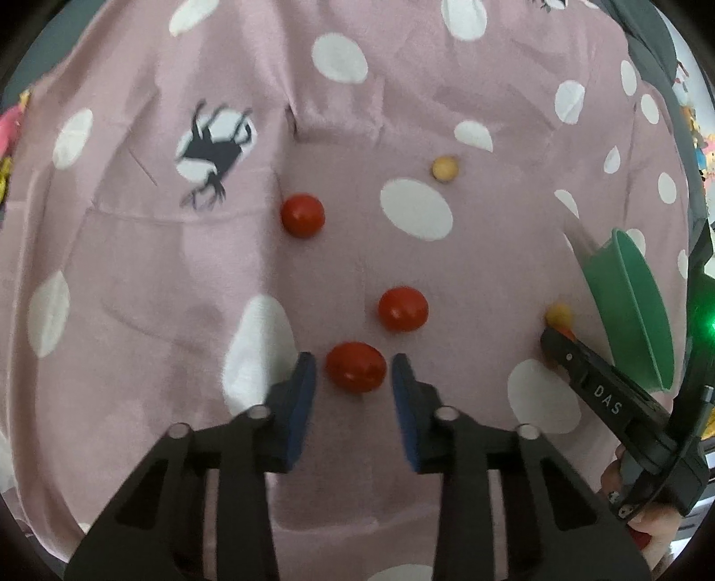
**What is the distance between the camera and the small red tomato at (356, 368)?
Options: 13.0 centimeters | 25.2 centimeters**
13.0 centimeters

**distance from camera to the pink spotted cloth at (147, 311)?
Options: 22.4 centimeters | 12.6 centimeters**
12.6 centimeters

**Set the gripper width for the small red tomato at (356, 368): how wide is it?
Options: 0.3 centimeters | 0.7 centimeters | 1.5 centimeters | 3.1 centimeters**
3.1 centimeters

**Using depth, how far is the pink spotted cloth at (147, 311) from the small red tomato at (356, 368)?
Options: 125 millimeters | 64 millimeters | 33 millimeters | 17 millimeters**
125 millimeters

